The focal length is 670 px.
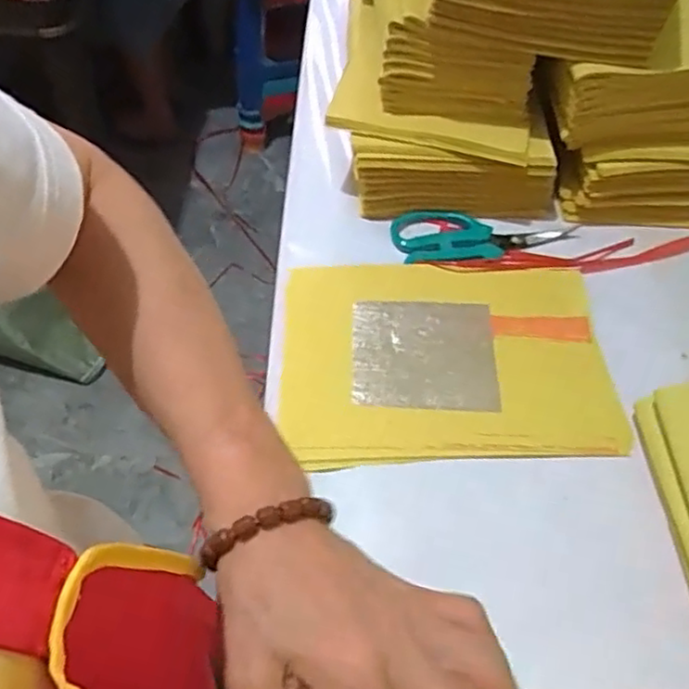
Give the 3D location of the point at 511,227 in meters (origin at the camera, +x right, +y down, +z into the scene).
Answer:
(0.142, -0.100, 0.569)

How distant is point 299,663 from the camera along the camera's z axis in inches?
9.09

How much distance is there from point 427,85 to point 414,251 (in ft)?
0.423

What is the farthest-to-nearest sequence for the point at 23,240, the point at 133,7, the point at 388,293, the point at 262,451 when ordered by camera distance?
the point at 133,7 > the point at 388,293 > the point at 262,451 > the point at 23,240

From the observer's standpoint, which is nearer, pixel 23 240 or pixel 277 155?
pixel 23 240

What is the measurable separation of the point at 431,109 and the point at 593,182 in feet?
0.476

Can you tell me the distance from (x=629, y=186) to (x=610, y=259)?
6.1 cm

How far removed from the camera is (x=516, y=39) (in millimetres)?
478

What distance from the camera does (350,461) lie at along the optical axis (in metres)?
0.432

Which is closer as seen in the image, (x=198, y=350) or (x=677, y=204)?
(x=198, y=350)

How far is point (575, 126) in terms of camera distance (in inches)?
20.58

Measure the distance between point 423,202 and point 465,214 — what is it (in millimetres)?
37

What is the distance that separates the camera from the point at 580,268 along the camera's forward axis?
53.8cm

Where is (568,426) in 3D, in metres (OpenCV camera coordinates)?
(0.153, 0.056, 0.456)

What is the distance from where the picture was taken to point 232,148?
6.651 ft

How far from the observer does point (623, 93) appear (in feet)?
1.615

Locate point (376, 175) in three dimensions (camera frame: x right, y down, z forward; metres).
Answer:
(0.026, -0.137, 0.541)

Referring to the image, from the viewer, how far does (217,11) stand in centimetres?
177.4

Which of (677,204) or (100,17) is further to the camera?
(100,17)

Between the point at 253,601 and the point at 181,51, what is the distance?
1982 mm

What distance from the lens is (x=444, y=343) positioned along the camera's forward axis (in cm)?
49.3

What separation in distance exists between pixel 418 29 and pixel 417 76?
0.129 ft

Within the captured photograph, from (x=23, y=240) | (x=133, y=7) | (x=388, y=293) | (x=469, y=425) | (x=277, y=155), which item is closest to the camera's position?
(x=23, y=240)
